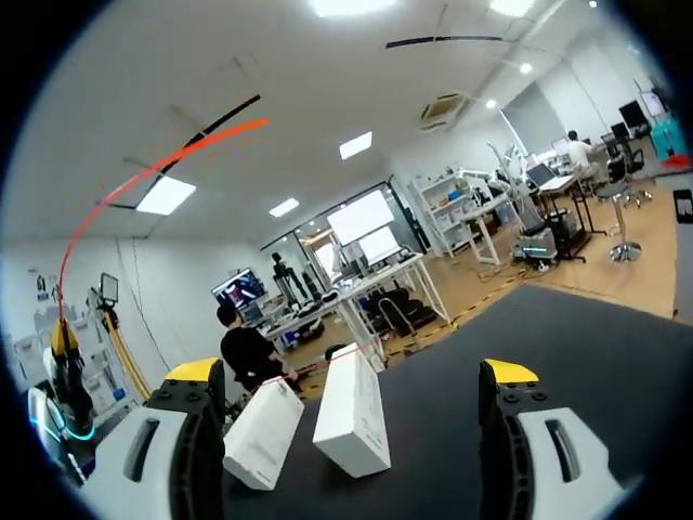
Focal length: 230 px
Estimate the distance from the camera to pixel [396, 306]. Roughly is fine. 5 feet
Which is nearer to the camera, would you say: pixel [395, 138] or pixel [293, 218]? pixel [395, 138]
how far away is pixel [523, 243] from the white block at [349, 426]
Roughly is fine. 9 feet
what depth is pixel [535, 181] at
Roughly is fine. 5 feet
What distance is pixel [523, 243] from the camera at? Roughly is fine. 7 feet
